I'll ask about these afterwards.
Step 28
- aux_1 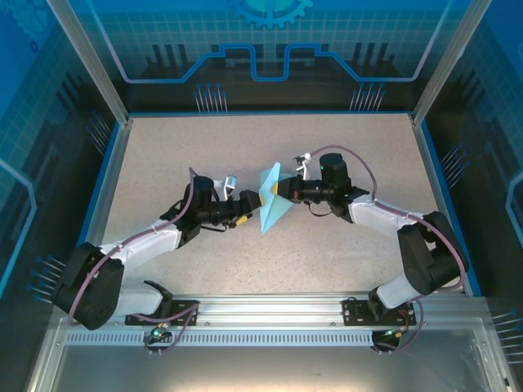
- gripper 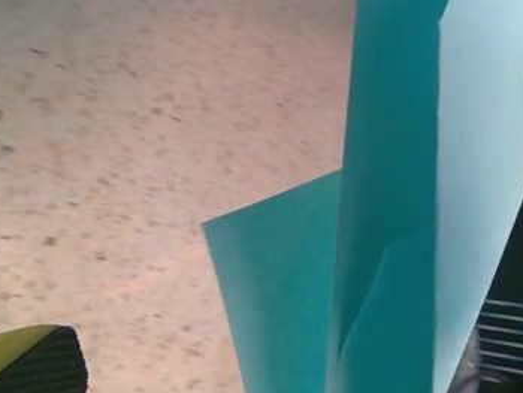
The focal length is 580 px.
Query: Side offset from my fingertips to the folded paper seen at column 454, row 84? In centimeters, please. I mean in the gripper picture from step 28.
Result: Compared with the fingertips, the folded paper seen at column 454, row 84 sits off to the side by 1.5 cm right.
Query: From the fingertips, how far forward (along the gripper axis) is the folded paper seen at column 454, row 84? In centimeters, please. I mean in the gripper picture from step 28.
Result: Looking down the gripper's axis, the fingertips are behind the folded paper seen at column 454, row 84 by 1.0 cm.
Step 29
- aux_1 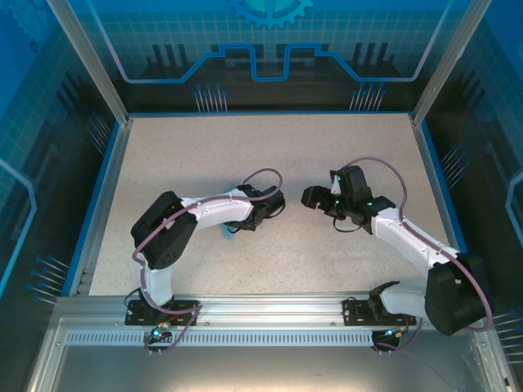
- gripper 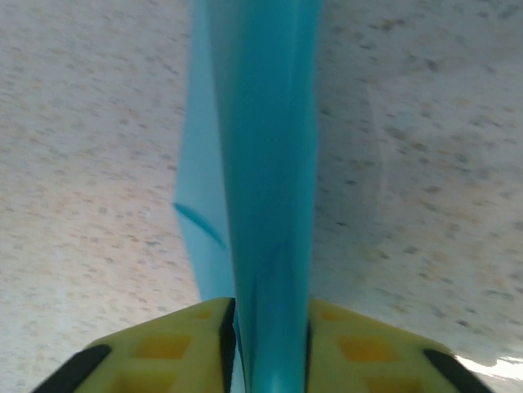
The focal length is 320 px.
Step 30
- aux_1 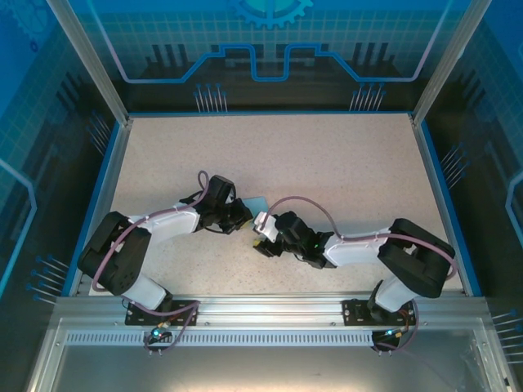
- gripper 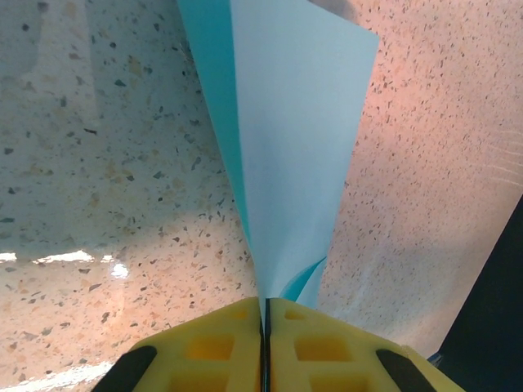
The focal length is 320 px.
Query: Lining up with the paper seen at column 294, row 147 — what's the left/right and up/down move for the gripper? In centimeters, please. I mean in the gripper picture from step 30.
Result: To line the gripper up with the paper seen at column 294, row 147, it should move 1.1 cm right and 3.0 cm up.
